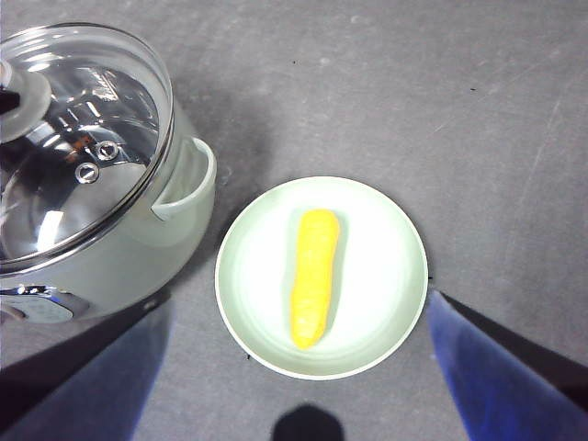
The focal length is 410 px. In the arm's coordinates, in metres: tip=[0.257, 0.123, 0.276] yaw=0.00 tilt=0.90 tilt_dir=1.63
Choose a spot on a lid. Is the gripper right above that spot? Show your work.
Lid: at (86, 89)
Going straight down, the gripper lands at: (319, 402)
Error right in the image ≈ -0.227 m
Error up in the image ≈ 0.276 m
Image right, in the arm's axes = (cos(yaw), sin(yaw)) = (cos(0.00), sin(0.00)) = (1.000, 0.000)
Image up, in the arm's axes = (-sin(yaw), cos(yaw)) = (0.000, 1.000)
Move = error right * image right + error up * image up = -0.227 * (1.000, 0.000) + 0.276 * (0.000, 1.000) = (-0.227, 0.276) m
Goal = tip + move = (0.257, 0.123) + (-0.227, 0.276) = (0.030, 0.399) m
Distance to move = sqrt((-0.227)^2 + 0.276^2) = 0.357 m
Lined up (within 0.02 m)? 0.357 >= 0.02, so no
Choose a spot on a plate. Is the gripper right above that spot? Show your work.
Plate: at (380, 277)
Going straight down, the gripper lands at: (319, 402)
Error right in the image ≈ 0.061 m
Error up in the image ≈ 0.108 m
Image right, in the arm's axes = (cos(yaw), sin(yaw)) = (cos(0.00), sin(0.00)) = (1.000, 0.000)
Image up, in the arm's axes = (-sin(yaw), cos(yaw)) = (0.000, 1.000)
Move = error right * image right + error up * image up = 0.061 * (1.000, 0.000) + 0.108 * (0.000, 1.000) = (0.061, 0.108) m
Goal = tip + move = (0.257, 0.123) + (0.061, 0.108) = (0.318, 0.231) m
Distance to move = sqrt(0.061^2 + 0.108^2) = 0.124 m
Lined up (within 0.02 m)? 0.124 >= 0.02, so no
